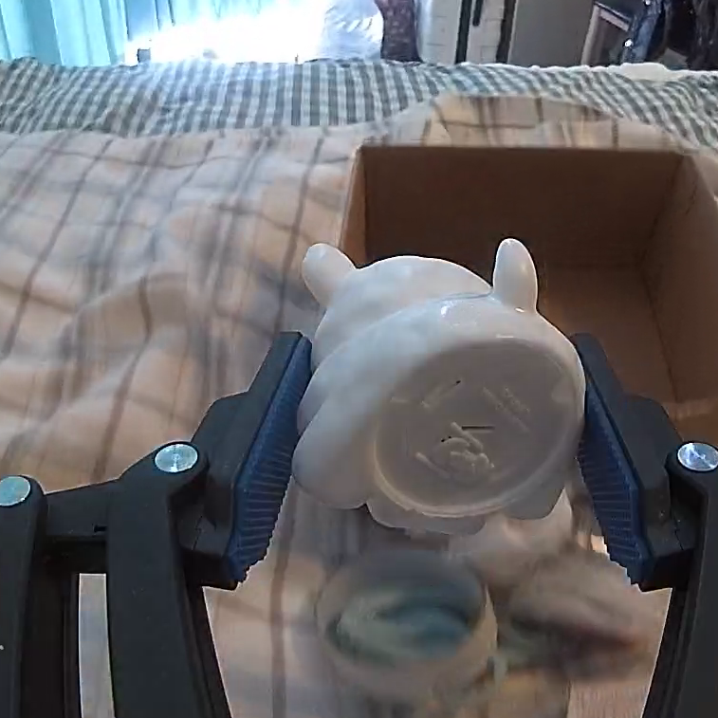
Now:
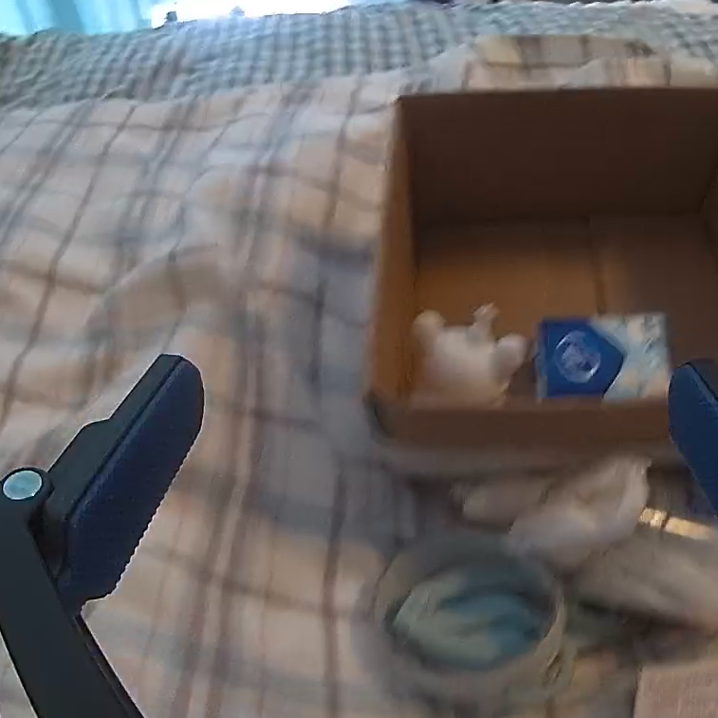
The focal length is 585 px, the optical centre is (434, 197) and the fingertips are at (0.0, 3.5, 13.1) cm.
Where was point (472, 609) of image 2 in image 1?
[409, 620]
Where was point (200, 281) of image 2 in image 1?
[167, 306]
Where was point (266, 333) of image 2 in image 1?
[227, 358]
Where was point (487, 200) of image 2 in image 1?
[437, 247]
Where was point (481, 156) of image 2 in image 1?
[434, 206]
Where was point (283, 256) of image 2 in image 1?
[245, 289]
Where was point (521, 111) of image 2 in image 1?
[474, 166]
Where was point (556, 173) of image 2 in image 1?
[503, 224]
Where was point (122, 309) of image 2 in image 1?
[93, 327]
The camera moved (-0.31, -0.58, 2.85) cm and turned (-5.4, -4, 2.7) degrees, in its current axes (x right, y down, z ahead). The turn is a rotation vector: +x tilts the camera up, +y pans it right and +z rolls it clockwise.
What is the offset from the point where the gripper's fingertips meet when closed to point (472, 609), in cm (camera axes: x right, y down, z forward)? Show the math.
Same point in image 1: (409, 620)
Lens distortion: too large to triangulate
Estimated depth ~ 21.2 cm
Right of the camera ~ 1.7 cm
Down from the camera ~ 18.3 cm
From the fingertips = (right, down, depth) - fingertips = (1.7, 18.3, 21.2) - (0.0, 3.5, 13.1) = (1.7, 14.8, 8.1) cm
Would closing now pinch that exact spot? no
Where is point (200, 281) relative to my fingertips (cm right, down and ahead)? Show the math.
Same point in image 1: (167, 306)
Lens distortion: too large to triangulate
Estimated depth ~ 30.5 cm
Right of the camera ~ -13.0 cm
Down from the camera ~ 4.7 cm
From the fingertips = (right, down, depth) - fingertips = (-13.0, 4.7, 30.5) - (0.0, 3.5, 13.1) = (-13.0, 1.2, 17.4) cm
Would closing now pinch that exact spot? no
